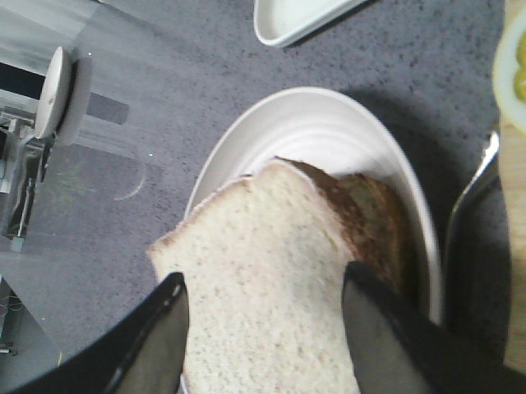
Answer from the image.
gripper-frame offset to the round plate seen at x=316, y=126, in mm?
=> 25 to the right, 27 up, 109 forward
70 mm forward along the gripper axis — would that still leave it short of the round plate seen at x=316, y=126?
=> yes
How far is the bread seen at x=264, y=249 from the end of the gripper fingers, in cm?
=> 4.5
